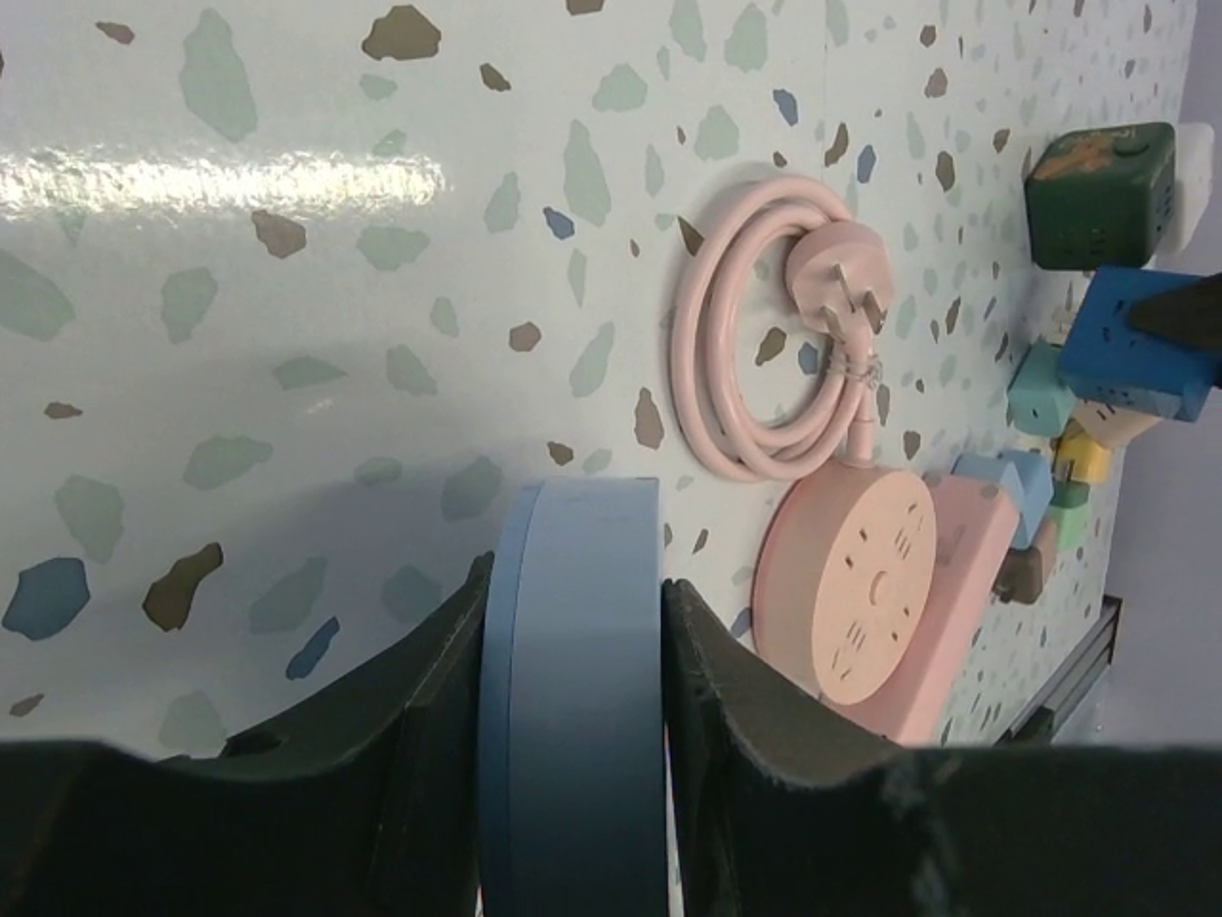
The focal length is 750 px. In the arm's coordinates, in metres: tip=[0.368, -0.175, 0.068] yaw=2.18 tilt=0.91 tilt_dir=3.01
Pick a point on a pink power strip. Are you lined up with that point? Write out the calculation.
Pink power strip: at (974, 511)
Where the gripper would land if it went straight down: (439, 523)
Gap right in the image: about 0.267 m
Gap up in the image: about -0.041 m
Image right, in the arm's axes = (cos(yaw), sin(yaw)) = (cos(2.18), sin(2.18)) = (-0.572, 0.820)
Image up, in the arm's axes = (-sin(yaw), cos(yaw)) = (-0.820, -0.572)
Move = gap right * image right + gap up * image up = 0.267 * (-0.572, 0.820) + (-0.041) * (-0.820, -0.572) = (-0.119, 0.242) m
Target = tip + move = (0.368, -0.175) + (-0.119, 0.242) = (0.249, 0.067) m
Distance to move = sqrt((-0.119)^2 + 0.242^2) = 0.270 m
Lined up (within 0.02 m)? 0.270 >= 0.02, so no
